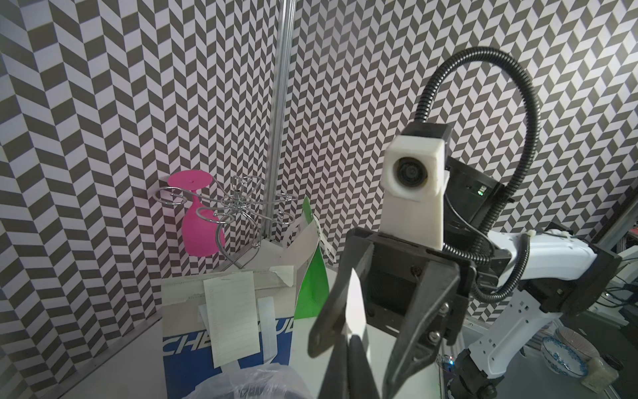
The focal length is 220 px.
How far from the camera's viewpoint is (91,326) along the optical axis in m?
0.42

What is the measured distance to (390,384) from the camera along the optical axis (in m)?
0.10

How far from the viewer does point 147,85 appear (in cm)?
38.2

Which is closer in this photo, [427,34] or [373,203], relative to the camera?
[427,34]

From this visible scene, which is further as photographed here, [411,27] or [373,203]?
[373,203]

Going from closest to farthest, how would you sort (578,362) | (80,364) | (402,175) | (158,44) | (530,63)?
(402,175) < (158,44) < (80,364) < (530,63) < (578,362)

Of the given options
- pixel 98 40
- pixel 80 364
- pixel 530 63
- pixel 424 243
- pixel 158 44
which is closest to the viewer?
pixel 424 243

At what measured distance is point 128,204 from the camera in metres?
0.42

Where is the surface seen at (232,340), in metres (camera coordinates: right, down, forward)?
(-0.172, 0.189, 0.356)

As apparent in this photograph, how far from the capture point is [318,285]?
1.994ft

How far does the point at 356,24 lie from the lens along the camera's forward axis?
1.951 feet

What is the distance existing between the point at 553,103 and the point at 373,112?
430mm

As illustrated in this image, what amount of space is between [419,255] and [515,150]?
2.044 feet

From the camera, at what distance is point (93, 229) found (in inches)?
14.89

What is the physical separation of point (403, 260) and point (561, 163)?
67.8 cm

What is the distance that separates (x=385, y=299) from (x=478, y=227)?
12.1 centimetres

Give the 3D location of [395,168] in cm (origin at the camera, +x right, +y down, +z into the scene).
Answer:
(3.9, -3.0, 15.3)

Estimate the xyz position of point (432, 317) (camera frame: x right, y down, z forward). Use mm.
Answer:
(52, 53, 125)

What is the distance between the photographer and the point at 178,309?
320 mm

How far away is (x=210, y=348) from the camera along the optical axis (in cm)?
35.1

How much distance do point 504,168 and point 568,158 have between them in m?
0.14

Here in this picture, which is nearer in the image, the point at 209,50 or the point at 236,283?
the point at 236,283

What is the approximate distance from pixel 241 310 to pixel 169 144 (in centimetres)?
34.8
